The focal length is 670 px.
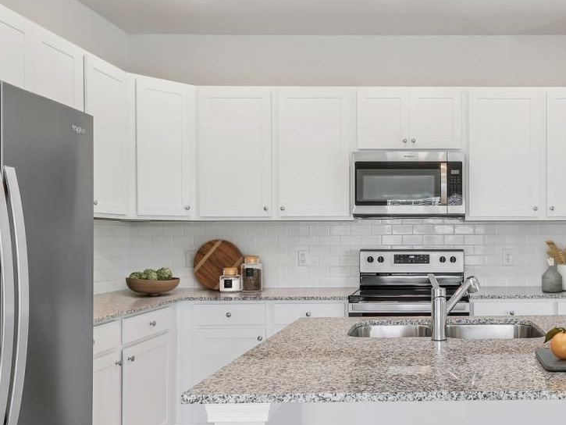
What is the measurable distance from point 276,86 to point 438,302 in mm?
2751

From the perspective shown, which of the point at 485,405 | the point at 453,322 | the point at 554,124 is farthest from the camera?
the point at 554,124

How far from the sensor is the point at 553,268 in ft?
13.0

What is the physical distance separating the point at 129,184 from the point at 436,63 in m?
2.05

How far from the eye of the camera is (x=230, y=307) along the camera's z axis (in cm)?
409

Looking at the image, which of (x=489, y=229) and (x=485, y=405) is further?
(x=489, y=229)

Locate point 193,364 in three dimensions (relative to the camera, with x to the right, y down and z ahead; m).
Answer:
(-0.49, 0.88, 4.12)

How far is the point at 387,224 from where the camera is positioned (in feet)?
14.6

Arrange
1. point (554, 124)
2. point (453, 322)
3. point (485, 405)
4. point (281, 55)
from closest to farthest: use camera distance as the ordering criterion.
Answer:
point (485, 405) → point (453, 322) → point (554, 124) → point (281, 55)

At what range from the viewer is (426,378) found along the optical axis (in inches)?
61.1

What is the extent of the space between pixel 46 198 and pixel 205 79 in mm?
2656

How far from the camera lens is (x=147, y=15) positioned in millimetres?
4398

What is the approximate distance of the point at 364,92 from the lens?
13.7 ft

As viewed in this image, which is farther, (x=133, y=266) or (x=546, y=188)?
(x=133, y=266)

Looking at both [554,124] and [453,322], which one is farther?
[554,124]

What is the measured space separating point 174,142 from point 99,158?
2.10 feet

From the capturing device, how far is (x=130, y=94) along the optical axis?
4.11 m

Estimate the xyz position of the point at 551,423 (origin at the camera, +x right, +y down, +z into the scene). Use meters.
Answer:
(0.74, 0.59, 1.77)

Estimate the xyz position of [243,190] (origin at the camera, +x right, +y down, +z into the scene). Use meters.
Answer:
(-0.22, -0.14, 4.35)

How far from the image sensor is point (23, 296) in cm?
199

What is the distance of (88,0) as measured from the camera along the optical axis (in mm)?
4189

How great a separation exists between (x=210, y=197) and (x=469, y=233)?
1670mm

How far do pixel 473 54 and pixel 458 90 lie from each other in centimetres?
47
